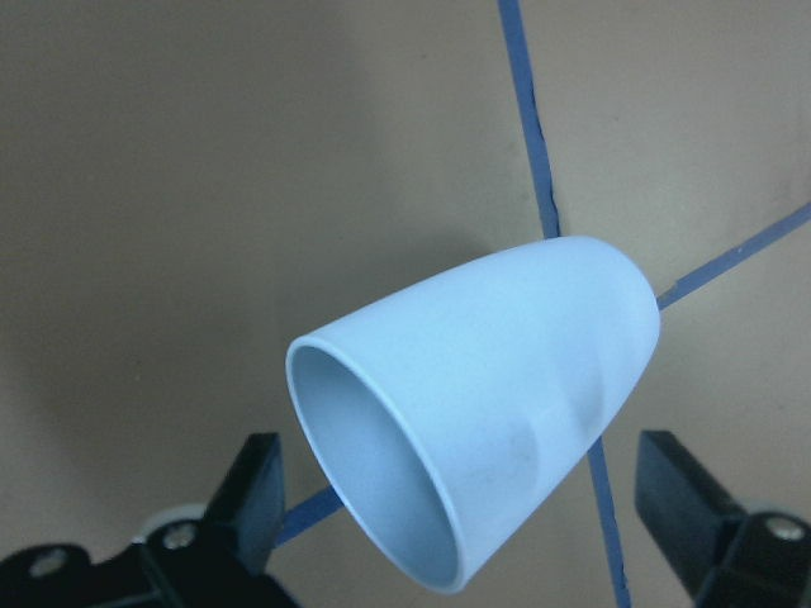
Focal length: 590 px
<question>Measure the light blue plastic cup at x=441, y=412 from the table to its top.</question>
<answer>Its top is 8.0 cm up.</answer>
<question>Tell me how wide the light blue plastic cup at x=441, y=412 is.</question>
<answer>About 6.8 cm, judging by the image.</answer>
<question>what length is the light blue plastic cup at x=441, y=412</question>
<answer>That's around 11.5 cm.</answer>
